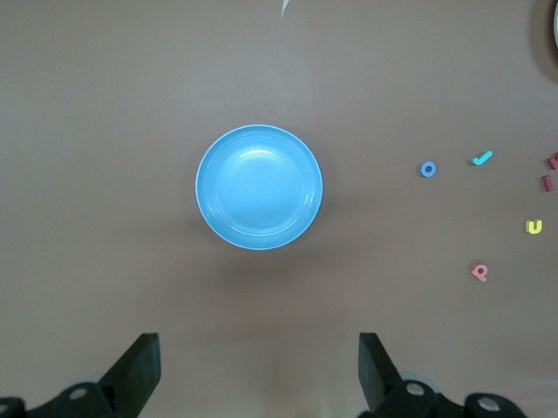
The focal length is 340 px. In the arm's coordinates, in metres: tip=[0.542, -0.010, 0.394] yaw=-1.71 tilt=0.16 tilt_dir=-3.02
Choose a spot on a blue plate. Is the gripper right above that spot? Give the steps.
Blue plate: pixel (258, 178)
Going straight down, the gripper lands at: (265, 193)
Error right in the image ≈ -0.010 m
Error up in the image ≈ 0.024 m
Image right, in the arm's axes = (cos(yaw), sin(yaw)) = (cos(-1.71), sin(-1.71)) = (-0.139, -0.990)
Image up, in the arm's axes = (-sin(yaw), cos(yaw)) = (0.990, -0.139)
Move = error right × image right + error up × image up = -0.010 × (-0.139, -0.990) + 0.024 × (0.990, -0.139) = (0.025, 0.007) m
Target = tip + move = (0.542, -0.010) + (0.025, 0.007) = (0.567, -0.003) m
Distance to move = √(0.025² + 0.007²) = 0.026 m
Lined up (within 0.02 m)? 0.026 ≥ 0.02, so no
